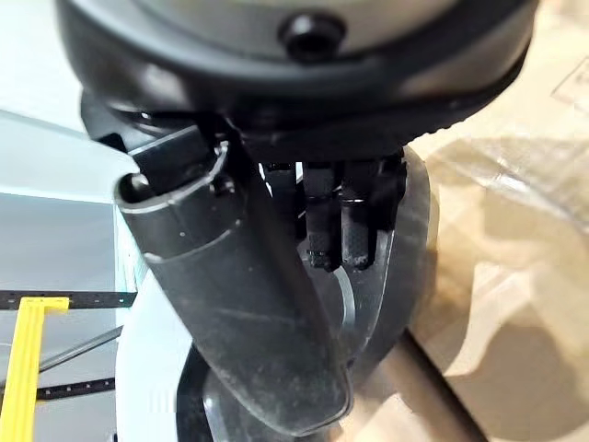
depth of the point at 511,128
0.139 meters
Quick one: the point at 439,328 nearer the lens than the point at 237,328? (Y/N)
N
Which lies at a shorter distance from the camera: the point at 339,177 or the point at 531,294?
the point at 339,177
Check: the point at 407,320 nearer than 0.15 meters to camera? (Y/N)
Y
How far back from the lens is the point at 409,64?
0.046 meters
